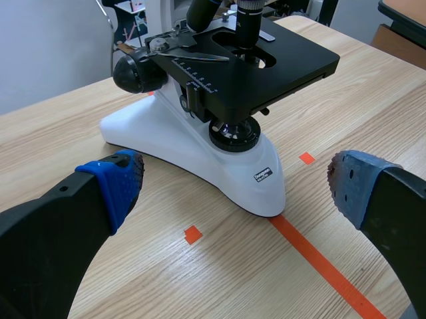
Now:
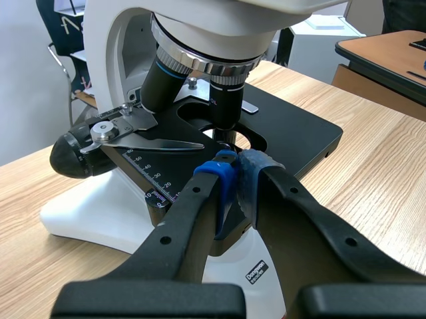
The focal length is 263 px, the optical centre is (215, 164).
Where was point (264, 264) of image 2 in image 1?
[269, 170]
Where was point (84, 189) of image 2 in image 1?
[133, 108]
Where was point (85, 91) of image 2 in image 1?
[126, 42]
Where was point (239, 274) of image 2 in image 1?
[248, 173]
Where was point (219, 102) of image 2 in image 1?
[243, 24]
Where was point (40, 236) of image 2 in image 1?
[98, 144]
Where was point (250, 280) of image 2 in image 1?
[257, 179]
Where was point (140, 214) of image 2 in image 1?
[177, 128]
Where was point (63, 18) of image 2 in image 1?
out of view
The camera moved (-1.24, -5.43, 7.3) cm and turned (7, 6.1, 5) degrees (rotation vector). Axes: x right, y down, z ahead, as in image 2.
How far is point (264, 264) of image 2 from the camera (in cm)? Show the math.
Same point in image 1: (269, 170)
Lens distortion: small
Corrected for the turn = (269, 170) rotated by (-7, -6.1, -5) degrees = (242, 199)
Parallax in y = 199 - 264 = -65 px
Pixels from centre = 199 - 164 = 35 px
Depth = (focal length × move down - pixels from centre × move ahead) / parallax = (263 × (-5.43) - 35 × 7.3) / (-65) = (-1428.09 - 255.5) / (-65) = -1683.59 / (-65) = 25.9 cm
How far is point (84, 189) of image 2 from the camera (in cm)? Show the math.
Same point in image 1: (133, 108)
Lens distortion: small
Corrected for the turn = (133, 108) rotated by (-7, -6.1, -5) degrees = (99, 148)
Parallax in y = 148 - 189 = -41 px
Pixels from centre = 148 - 164 = -16 px
Depth = (focal length × move down - pixels from centre × move ahead) / parallax = (263 × (-5.43) - (-16) × 7.3) / (-41) = (-1428.09 - (-116.8)) / (-41) = -1311.29 / (-41) = 32.0 cm
